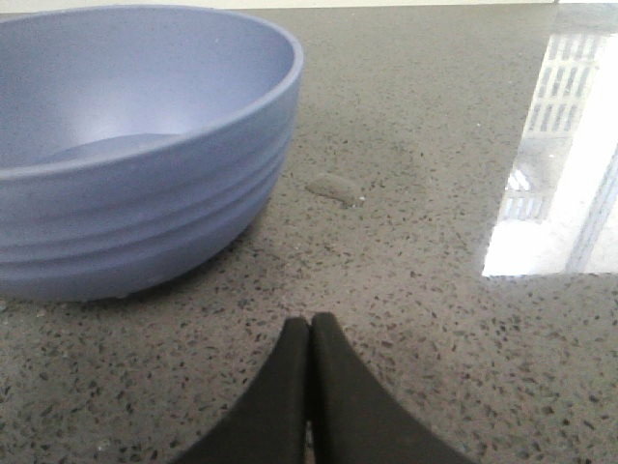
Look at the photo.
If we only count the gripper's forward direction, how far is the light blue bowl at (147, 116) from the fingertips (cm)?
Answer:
14.4 centimetres.
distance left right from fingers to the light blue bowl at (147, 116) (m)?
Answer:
Left 0.081 metres.
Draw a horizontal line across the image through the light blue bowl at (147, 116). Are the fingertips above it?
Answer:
No.
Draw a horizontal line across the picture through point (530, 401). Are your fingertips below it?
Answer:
No.
